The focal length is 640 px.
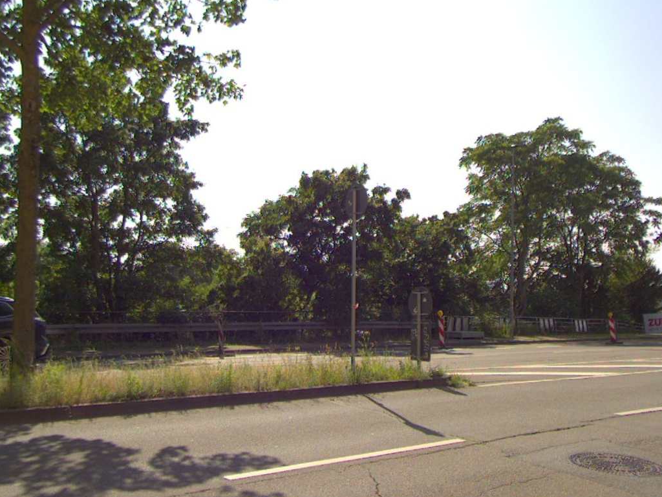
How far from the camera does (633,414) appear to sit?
8.07 meters

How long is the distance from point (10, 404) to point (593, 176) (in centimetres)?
4941

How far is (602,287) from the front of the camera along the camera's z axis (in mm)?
49518

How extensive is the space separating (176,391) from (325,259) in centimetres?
2020

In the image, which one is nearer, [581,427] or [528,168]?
[581,427]

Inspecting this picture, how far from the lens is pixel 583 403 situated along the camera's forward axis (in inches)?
347

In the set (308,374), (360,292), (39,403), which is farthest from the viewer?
(360,292)

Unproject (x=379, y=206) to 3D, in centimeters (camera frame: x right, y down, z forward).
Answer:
(217, -181, 2912)

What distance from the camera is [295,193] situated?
28.1 metres

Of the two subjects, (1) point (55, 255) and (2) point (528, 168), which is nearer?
(1) point (55, 255)

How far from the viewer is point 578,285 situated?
5032 cm

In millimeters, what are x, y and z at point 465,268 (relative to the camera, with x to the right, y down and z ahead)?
(10358, 1580, 49863)

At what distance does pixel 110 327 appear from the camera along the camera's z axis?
80.1 ft

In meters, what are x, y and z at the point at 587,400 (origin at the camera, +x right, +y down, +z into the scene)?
(3.70, 2.11, 9.23)

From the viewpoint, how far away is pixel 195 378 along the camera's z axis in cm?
879

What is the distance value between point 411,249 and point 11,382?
3032 cm

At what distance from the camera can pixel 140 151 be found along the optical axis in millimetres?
22100

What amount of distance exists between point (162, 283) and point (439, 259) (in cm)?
1792

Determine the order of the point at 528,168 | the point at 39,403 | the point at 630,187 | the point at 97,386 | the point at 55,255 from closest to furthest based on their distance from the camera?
1. the point at 39,403
2. the point at 97,386
3. the point at 55,255
4. the point at 528,168
5. the point at 630,187

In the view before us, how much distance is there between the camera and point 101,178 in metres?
25.7

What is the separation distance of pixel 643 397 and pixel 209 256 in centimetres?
1819

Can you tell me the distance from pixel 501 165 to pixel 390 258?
61.1 feet

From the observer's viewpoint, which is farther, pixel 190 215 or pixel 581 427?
pixel 190 215
